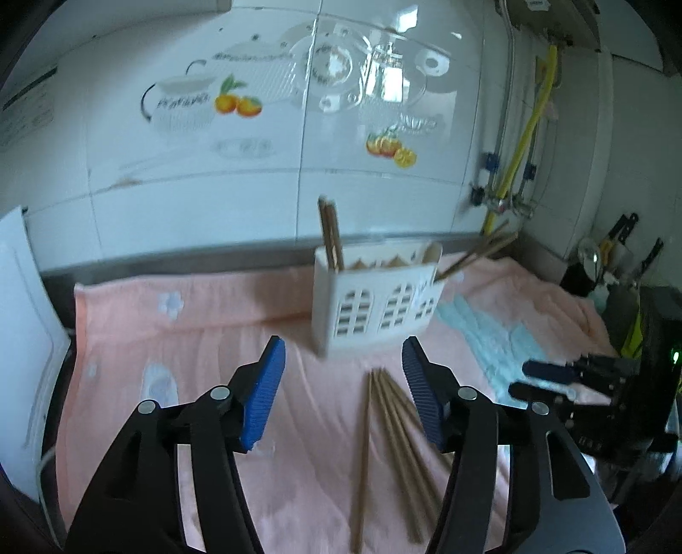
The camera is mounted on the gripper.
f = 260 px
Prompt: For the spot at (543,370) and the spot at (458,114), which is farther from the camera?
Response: The spot at (458,114).

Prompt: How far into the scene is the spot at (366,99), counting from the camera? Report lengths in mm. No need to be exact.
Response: 325 mm.

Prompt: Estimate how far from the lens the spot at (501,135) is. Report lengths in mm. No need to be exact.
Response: 396 mm.

